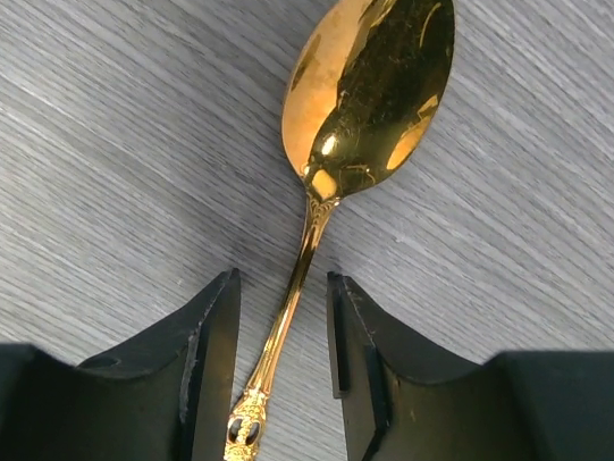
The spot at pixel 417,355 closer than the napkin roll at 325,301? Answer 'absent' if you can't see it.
absent

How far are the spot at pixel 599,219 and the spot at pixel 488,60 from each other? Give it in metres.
0.070 meters.

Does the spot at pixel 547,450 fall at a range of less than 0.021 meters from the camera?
No.

